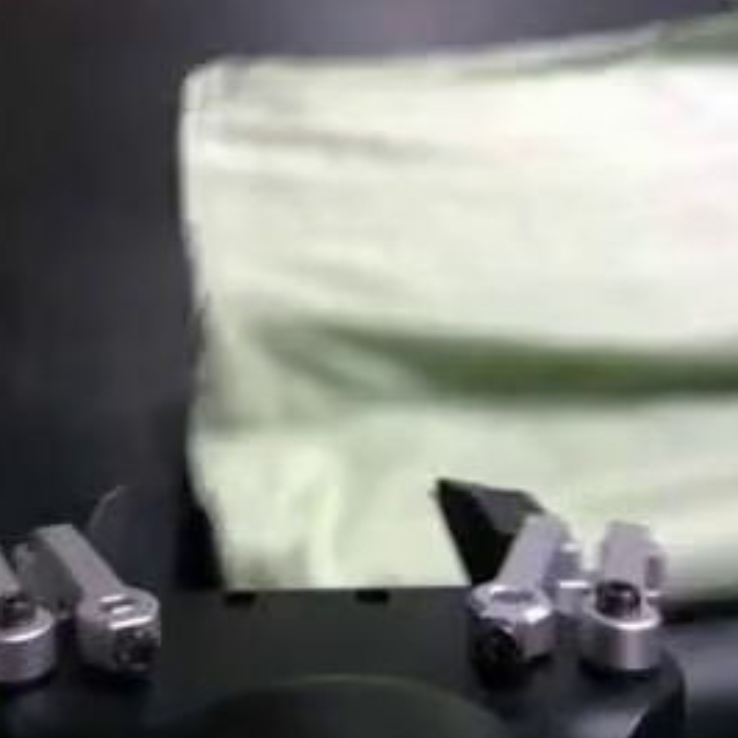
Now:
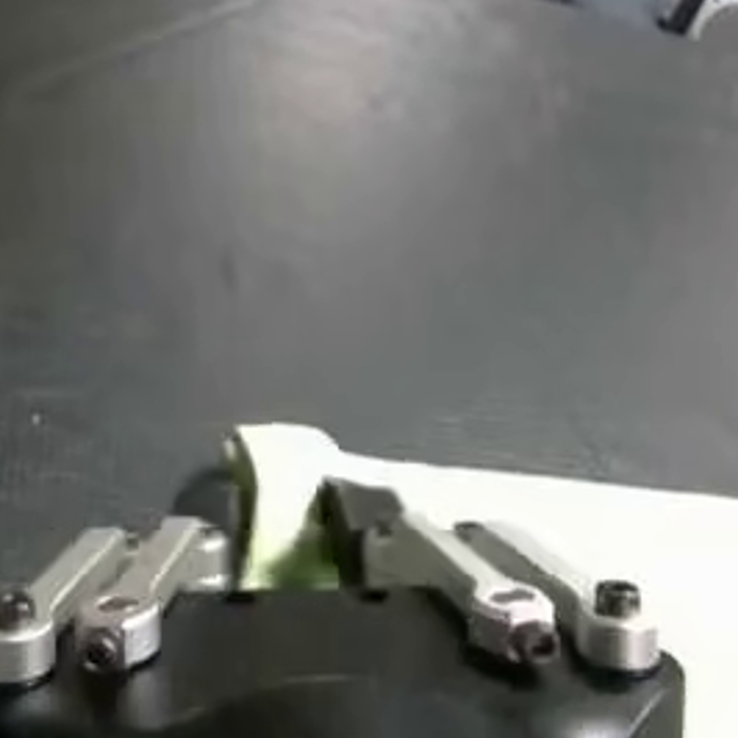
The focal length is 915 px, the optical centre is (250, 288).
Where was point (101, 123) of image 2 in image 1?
[92, 121]
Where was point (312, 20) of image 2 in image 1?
[240, 9]
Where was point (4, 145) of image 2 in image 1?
[29, 153]
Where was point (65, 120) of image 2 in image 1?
[67, 127]
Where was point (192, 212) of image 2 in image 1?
[158, 154]
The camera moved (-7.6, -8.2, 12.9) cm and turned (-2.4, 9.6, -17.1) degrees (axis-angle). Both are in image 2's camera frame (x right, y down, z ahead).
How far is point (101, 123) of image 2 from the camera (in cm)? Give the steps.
Match in image 1: (92, 121)
Lens distortion: small
With the camera's turn undone = (92, 121) rotated by (2.4, -9.6, 17.1) degrees = (-6, 9)
Parallax in y = 9 - 123 = -114 px
Pixels from centre = 9 - 288 = -279 px
Depth = (focal length * move down - pixels from centre * move ahead) / parallax = (915 * (-8.2) - (-279) * 12.9) / (-114) = (-7503 - (-3599.1)) / (-114) = -3903.9 / (-114) = 34.2 cm
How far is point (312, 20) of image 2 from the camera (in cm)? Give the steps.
Match in image 1: (240, 9)
Lens distortion: small
With the camera's turn undone = (240, 9) rotated by (2.4, -9.6, 17.1) degrees = (177, -49)
Parallax in x = 177 - 312 = -135 px
Pixels from centre = 177 - 250 = -73 px
Depth = (focal length * move right - pixels from centre * move ahead) / parallax = (915 * (-7.6) - (-73) * 12.9) / (-135) = (-6954 - (-941.7)) / (-135) = -6012.3 / (-135) = 44.5 cm
